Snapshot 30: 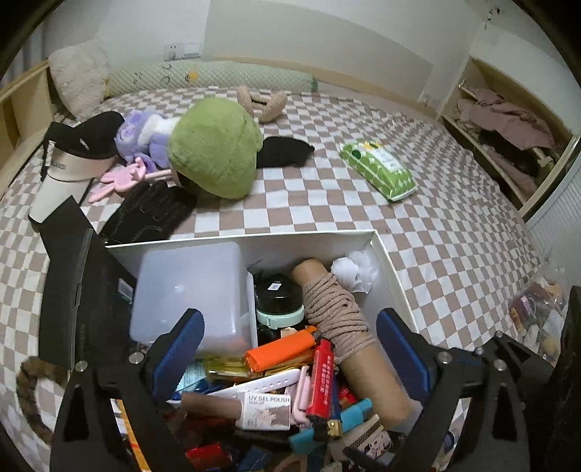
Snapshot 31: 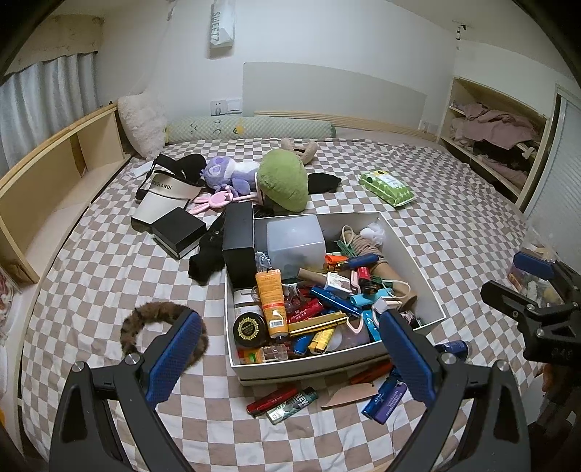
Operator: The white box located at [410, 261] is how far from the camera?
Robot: 345 mm
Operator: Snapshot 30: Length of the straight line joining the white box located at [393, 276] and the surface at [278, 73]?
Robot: 884 mm
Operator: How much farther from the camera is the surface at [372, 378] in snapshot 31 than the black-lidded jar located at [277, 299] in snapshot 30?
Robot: 95 mm
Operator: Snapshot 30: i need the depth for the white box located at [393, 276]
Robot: 202 mm
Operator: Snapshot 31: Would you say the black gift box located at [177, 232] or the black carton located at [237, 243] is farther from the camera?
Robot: The black gift box
